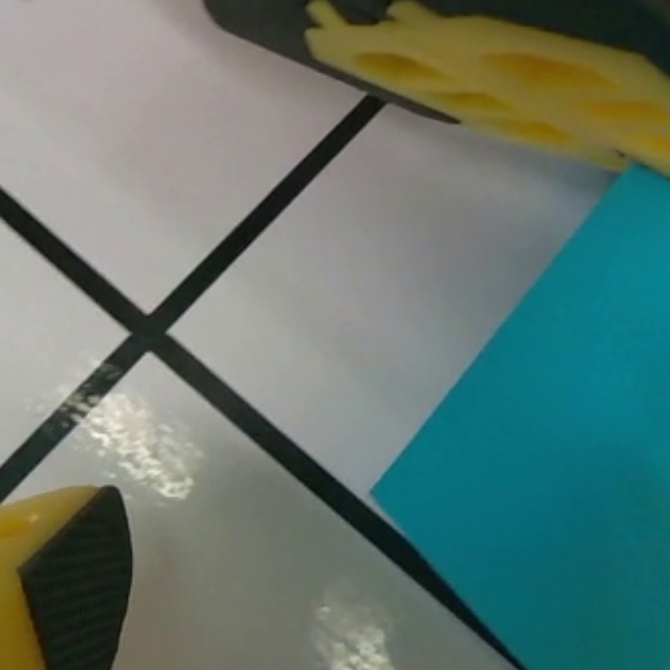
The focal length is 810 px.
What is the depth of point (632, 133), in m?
0.09
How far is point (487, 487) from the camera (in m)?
0.12
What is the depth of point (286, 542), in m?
0.12
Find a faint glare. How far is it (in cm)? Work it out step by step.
Location: (351, 638)
Edge pixels: (326, 664), (388, 625)
Apparent span = sqrt((388 - 326)**2 + (664 - 625)**2) = 73 px
Real span ~ 1.0 cm
Distance = focal length * real span / apparent span = 810 * 1.0 / 73 = 11.1 cm
